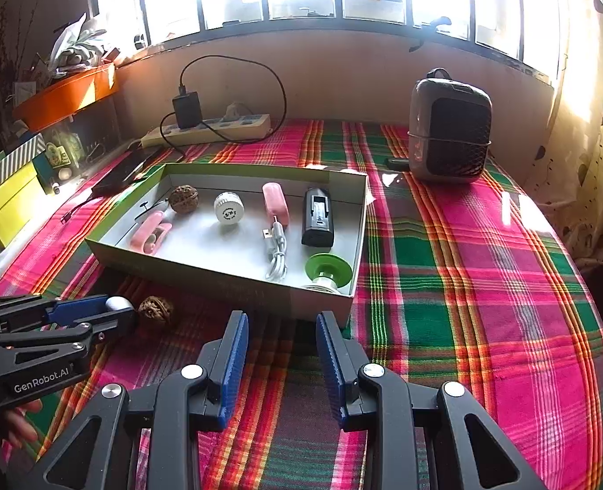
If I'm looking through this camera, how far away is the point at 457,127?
Approximately 261 millimeters
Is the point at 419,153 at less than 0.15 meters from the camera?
Nope
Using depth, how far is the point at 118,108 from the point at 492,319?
Approximately 782 millimeters
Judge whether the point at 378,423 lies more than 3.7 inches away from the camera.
Nope
